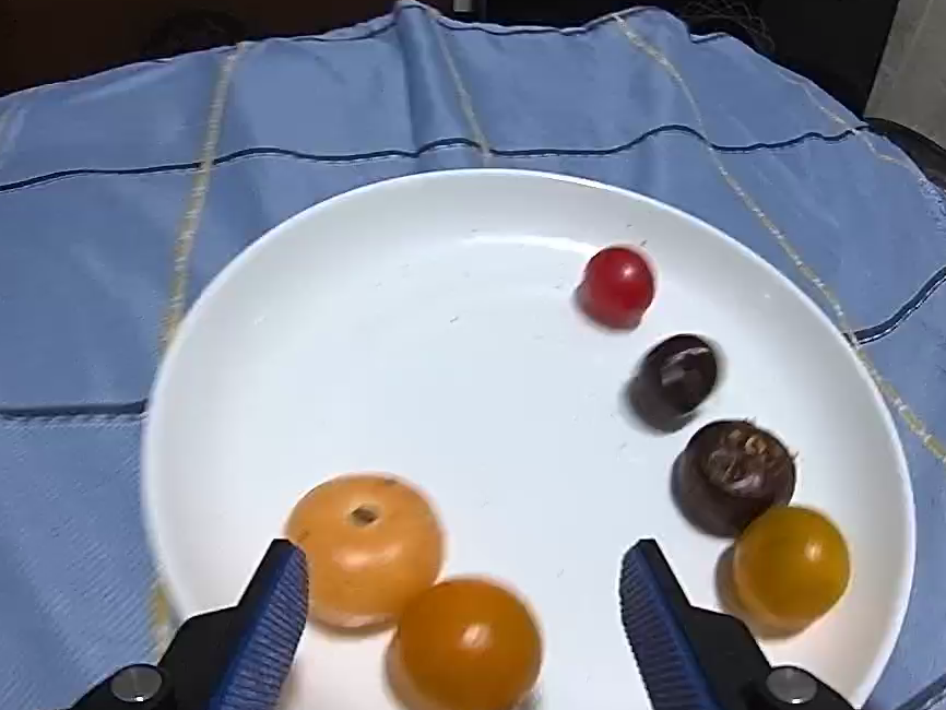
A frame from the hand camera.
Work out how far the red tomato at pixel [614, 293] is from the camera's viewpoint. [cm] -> about 25.8 centimeters
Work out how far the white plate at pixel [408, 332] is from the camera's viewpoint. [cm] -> about 25.6 centimeters
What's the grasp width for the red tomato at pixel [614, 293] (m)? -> about 0.029 meters
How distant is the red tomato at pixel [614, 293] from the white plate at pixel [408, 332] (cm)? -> about 8.2 centimeters
